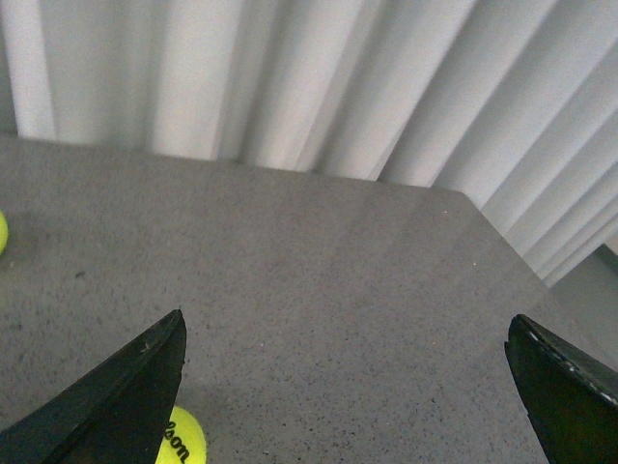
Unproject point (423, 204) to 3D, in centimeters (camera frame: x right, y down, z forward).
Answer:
(21.9, -6.2, 74.0)

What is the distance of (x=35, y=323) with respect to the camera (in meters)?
0.312

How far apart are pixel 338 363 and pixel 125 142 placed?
42.2 cm

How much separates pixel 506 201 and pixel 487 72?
0.320 m

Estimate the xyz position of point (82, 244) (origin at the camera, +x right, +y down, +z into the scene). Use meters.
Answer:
(-0.229, 0.007, 0.386)

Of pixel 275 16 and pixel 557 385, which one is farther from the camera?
pixel 275 16

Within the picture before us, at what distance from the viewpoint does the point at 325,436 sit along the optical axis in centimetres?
33.4

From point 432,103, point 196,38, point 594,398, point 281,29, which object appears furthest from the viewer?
point 432,103

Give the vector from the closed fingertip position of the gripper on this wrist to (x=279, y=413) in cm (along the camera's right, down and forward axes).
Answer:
(-3.4, 13.1, 23.3)

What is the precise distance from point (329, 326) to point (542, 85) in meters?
0.568

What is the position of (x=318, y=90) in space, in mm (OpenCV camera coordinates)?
(13, -215, 564)

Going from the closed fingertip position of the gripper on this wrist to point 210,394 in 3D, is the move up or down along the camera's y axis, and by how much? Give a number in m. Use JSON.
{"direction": "down", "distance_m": 0.111}

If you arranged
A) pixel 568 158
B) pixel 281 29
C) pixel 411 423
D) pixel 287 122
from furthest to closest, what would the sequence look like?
pixel 568 158 → pixel 287 122 → pixel 281 29 → pixel 411 423

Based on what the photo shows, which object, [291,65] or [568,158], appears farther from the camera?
[568,158]

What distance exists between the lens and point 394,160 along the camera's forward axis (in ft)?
2.390

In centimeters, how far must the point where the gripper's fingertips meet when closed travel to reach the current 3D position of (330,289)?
37.9

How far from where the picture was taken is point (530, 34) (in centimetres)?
58.5

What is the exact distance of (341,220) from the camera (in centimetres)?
60.2

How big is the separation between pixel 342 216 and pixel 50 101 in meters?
0.416

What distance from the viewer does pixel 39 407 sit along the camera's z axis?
0.271 meters

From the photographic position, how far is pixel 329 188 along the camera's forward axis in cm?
66.4

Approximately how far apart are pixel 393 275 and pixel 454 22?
14.63 inches

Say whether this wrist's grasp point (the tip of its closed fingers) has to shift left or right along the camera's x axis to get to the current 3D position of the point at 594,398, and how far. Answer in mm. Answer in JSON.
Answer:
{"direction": "right", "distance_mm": 46}

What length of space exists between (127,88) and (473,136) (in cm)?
58.7

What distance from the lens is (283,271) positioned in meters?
0.470

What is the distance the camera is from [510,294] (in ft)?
2.062

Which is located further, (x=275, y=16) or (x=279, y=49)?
(x=279, y=49)
